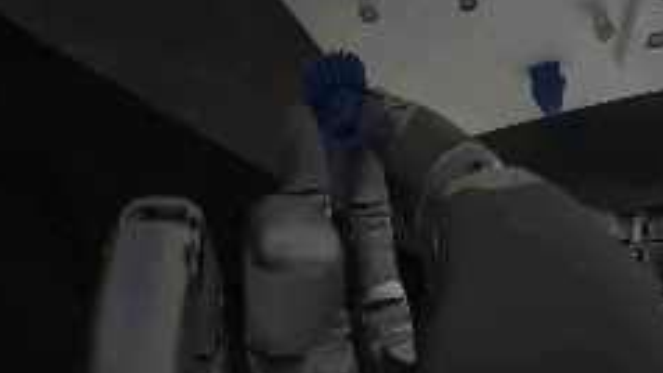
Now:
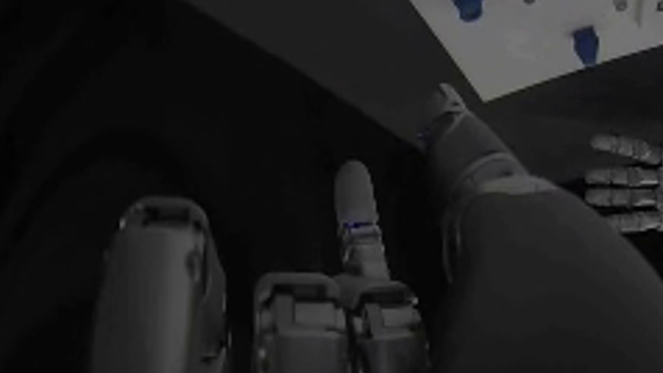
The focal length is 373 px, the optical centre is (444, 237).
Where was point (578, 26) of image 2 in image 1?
[538, 59]
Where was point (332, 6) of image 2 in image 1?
[163, 4]
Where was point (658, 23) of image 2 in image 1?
[643, 65]
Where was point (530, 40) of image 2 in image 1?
[468, 71]
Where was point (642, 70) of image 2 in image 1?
[608, 123]
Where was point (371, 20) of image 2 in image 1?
[226, 28]
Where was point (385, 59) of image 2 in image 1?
[258, 89]
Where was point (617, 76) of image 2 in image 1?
[574, 126]
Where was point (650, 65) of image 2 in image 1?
[619, 117]
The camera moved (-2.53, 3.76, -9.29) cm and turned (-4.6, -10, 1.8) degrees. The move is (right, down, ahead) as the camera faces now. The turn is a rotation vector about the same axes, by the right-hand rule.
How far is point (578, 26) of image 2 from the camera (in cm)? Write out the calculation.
Match in image 1: (538, 59)
Lens distortion: too large to triangulate
Depth by eye ≈ 27.9 cm
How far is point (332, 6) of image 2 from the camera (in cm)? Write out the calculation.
Match in image 1: (163, 4)
Lens distortion: too large to triangulate
Depth by eye ≈ 22.6 cm
